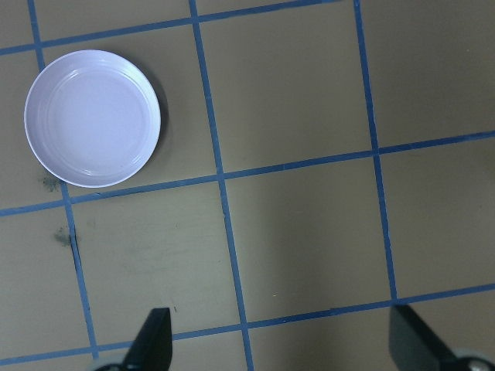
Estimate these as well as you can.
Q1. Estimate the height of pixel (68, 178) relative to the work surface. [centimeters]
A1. Roughly 2.1 cm

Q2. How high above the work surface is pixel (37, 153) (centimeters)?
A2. Roughly 2.5 cm

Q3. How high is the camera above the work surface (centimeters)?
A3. Roughly 54.9 cm

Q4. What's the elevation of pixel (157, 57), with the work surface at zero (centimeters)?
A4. Roughly 0.0 cm

